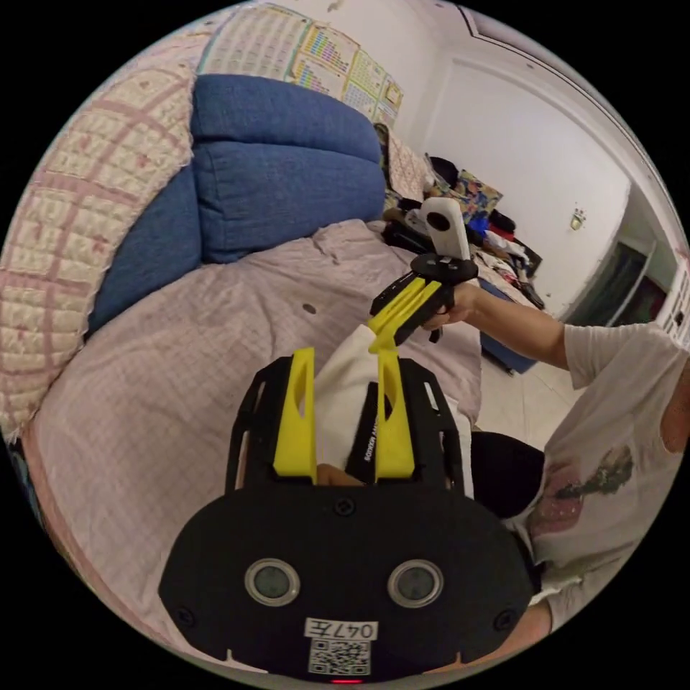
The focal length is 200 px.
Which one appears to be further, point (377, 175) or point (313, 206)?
point (377, 175)

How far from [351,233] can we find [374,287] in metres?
0.46

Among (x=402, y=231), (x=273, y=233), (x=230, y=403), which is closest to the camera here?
(x=230, y=403)

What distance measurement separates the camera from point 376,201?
1.21 metres

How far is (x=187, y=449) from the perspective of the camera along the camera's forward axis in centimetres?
26.9

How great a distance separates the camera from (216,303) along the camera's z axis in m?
0.49

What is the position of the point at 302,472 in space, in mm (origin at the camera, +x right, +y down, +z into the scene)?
(-16, 41, 62)

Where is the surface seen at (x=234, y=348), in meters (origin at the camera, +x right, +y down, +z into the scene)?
(-0.265, -0.009, 0.427)

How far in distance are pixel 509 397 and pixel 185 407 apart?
8.659ft

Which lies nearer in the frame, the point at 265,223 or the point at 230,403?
the point at 230,403

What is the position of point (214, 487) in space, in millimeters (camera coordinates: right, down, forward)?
(-225, 226, 248)

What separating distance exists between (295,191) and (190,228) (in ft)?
1.44

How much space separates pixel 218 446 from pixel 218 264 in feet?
2.09

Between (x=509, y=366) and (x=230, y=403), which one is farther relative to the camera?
(x=509, y=366)

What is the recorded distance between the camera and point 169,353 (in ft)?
1.18

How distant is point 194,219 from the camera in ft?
1.52

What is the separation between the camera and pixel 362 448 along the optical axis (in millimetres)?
327

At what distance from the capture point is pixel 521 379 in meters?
2.08

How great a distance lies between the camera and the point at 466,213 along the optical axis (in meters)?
2.12

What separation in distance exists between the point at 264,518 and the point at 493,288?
206.4 centimetres

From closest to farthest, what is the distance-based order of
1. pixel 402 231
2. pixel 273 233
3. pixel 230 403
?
pixel 230 403
pixel 273 233
pixel 402 231

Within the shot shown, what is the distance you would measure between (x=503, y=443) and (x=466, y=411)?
5.69 inches

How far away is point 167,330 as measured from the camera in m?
0.39
